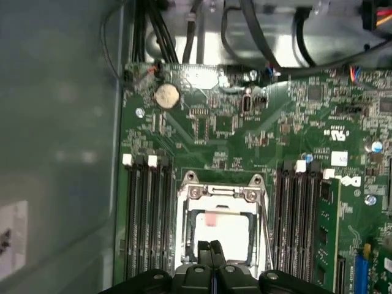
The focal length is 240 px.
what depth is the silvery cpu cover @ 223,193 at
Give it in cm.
19.8
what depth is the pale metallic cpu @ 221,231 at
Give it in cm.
19.4
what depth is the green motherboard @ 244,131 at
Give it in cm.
20.3
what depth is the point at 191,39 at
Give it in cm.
22.2
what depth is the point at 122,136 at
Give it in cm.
21.0
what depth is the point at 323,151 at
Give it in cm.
19.9
